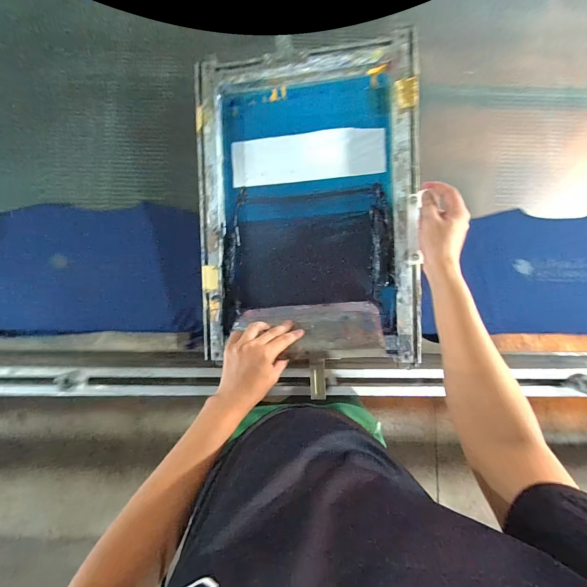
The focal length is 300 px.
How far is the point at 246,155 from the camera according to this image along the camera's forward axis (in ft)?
1.935

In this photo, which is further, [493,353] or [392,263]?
[392,263]

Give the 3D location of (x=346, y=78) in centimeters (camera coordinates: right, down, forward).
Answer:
(9.7, -39.4, 55.7)

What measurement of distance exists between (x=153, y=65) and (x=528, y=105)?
34.41 inches

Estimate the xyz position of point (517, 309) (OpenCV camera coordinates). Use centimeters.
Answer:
(49.6, 3.5, 67.3)

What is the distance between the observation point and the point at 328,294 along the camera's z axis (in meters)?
0.582

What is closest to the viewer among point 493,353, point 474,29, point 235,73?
point 493,353

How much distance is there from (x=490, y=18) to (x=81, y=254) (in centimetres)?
112.8

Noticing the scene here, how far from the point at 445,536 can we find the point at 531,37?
1.012m

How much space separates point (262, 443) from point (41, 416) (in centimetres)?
163.8

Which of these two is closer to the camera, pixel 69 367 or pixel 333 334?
pixel 333 334

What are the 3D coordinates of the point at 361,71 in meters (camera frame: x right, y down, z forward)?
(0.122, -0.399, 0.546)

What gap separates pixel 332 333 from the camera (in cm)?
49.7

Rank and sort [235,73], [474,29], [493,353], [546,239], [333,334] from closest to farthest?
[493,353]
[333,334]
[235,73]
[546,239]
[474,29]

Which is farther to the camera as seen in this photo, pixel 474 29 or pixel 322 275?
pixel 474 29

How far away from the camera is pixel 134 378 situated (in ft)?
2.064

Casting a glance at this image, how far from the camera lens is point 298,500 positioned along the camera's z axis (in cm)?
26.0

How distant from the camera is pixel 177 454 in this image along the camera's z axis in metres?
0.383

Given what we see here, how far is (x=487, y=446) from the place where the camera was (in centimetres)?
34.1

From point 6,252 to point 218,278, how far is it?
47.3cm

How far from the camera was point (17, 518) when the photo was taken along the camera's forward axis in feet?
4.758

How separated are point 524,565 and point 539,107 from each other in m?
0.912

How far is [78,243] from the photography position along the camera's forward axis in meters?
0.700
